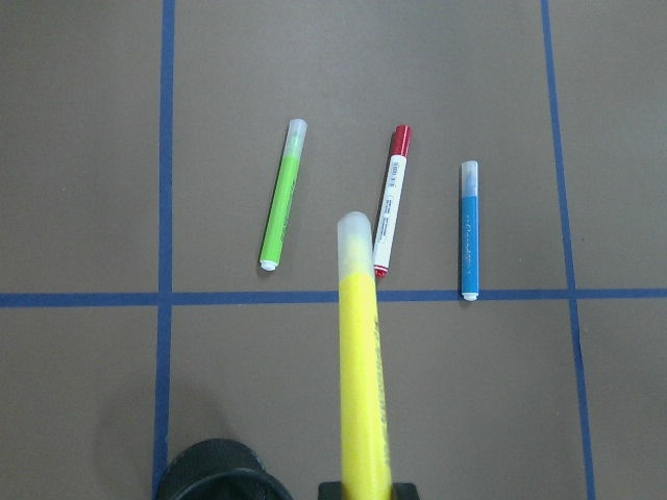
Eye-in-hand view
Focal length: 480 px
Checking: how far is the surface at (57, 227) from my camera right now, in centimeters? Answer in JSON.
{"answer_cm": 37}
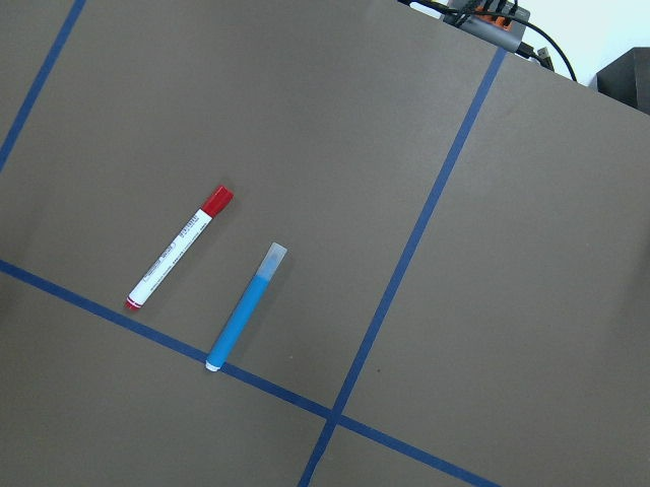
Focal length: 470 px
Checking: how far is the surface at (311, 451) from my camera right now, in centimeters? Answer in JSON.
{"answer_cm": 44}
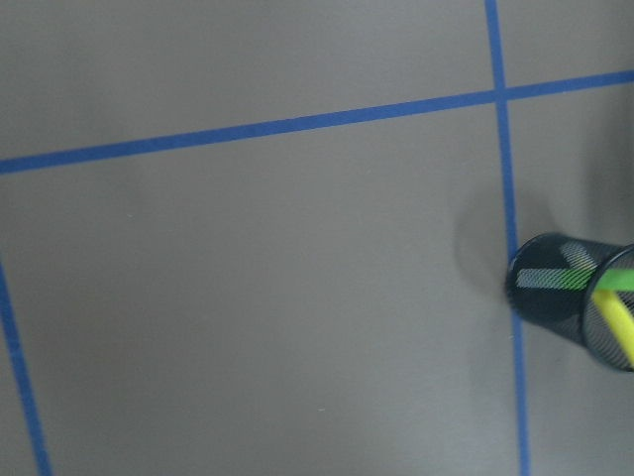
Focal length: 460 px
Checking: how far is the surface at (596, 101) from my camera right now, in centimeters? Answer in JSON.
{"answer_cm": 39}
